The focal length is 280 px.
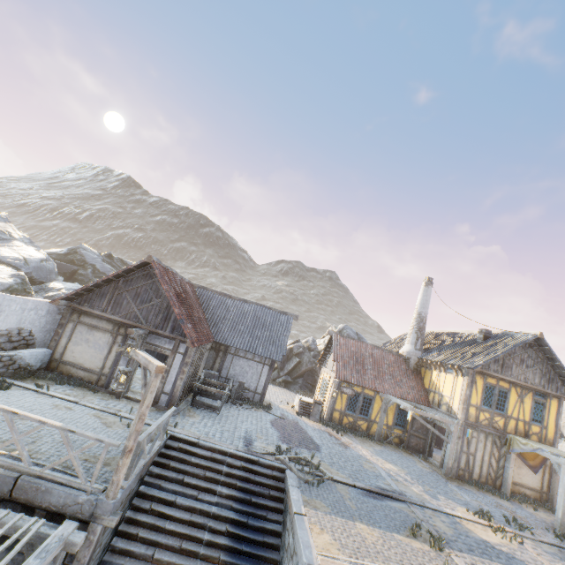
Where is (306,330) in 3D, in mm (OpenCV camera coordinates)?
(6778, 13433, 78875)

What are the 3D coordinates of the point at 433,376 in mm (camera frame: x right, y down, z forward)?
(10148, 6339, 19047)

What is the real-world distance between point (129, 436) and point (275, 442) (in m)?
7.62

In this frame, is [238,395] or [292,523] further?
[238,395]

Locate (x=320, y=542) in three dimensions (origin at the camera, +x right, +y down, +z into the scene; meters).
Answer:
(0.95, 6.46, 7.02)

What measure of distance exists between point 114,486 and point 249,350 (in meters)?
11.0

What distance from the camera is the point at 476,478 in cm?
1529

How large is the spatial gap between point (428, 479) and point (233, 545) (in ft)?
34.6

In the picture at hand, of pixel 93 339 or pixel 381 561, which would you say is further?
pixel 93 339

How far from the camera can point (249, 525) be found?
852 centimetres

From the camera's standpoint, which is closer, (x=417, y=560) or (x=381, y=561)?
(x=381, y=561)

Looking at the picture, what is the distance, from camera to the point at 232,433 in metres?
11.9

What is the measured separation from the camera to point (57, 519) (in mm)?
6086

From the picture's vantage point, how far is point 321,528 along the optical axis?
7574 mm

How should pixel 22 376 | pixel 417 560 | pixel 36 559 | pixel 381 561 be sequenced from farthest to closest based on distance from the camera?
pixel 22 376 → pixel 417 560 → pixel 381 561 → pixel 36 559

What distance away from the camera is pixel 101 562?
6980 mm

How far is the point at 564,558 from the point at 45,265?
3272 cm

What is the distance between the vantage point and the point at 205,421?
40.2ft

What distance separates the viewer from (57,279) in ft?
76.8

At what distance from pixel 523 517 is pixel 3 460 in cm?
1934

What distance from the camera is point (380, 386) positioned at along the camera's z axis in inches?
731

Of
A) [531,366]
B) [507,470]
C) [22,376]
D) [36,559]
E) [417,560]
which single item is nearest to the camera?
[36,559]

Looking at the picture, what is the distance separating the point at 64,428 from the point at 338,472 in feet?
32.0
